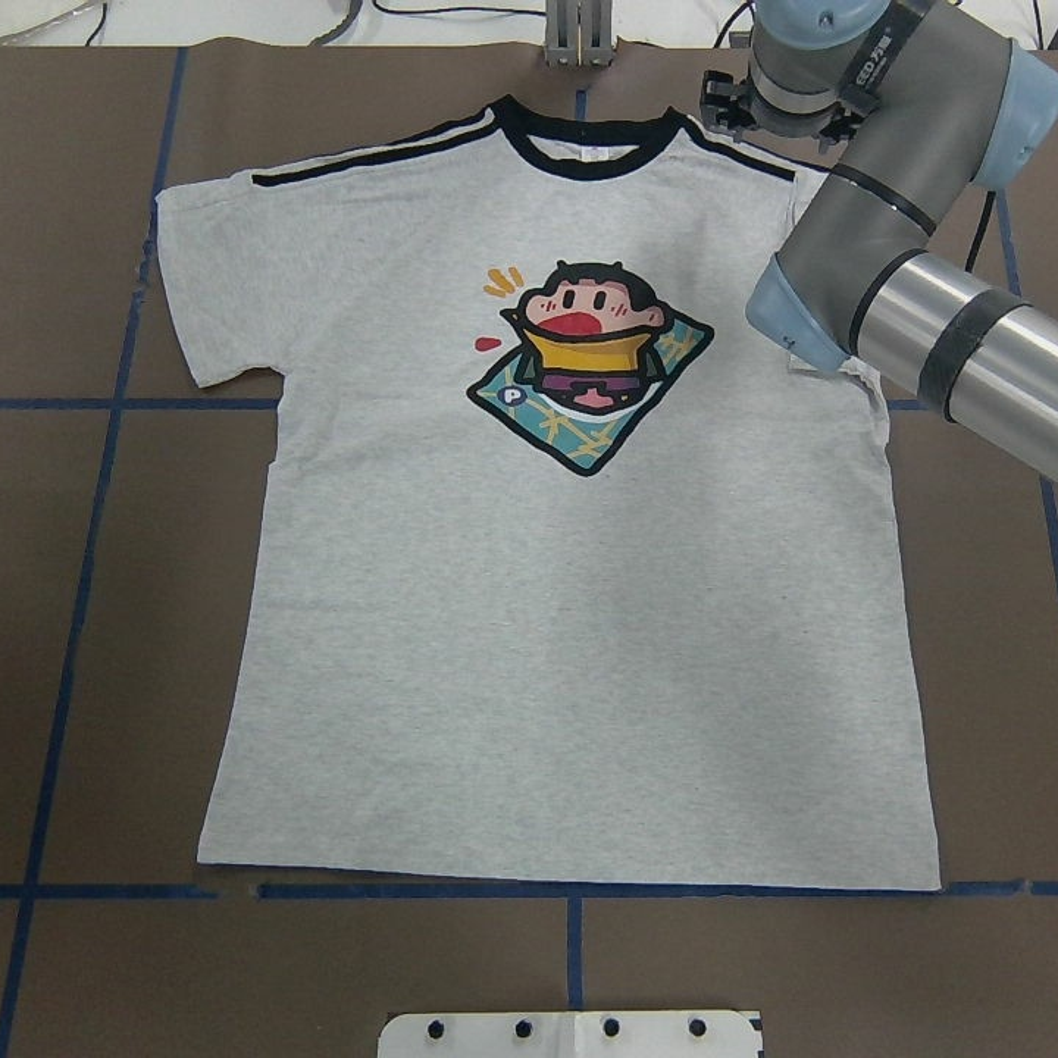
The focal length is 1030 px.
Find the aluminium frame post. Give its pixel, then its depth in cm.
(578, 33), 99.2 cm
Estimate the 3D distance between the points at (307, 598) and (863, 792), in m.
0.463
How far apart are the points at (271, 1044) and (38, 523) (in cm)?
45.5
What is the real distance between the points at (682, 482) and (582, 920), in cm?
35.7
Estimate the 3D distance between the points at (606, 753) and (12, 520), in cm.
52.8
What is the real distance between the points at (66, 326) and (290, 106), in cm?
30.6
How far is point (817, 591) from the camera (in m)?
0.840
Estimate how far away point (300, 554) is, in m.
0.848
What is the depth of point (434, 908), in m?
0.751
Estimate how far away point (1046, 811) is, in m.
0.784
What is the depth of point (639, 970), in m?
0.738
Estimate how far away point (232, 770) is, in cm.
78.5
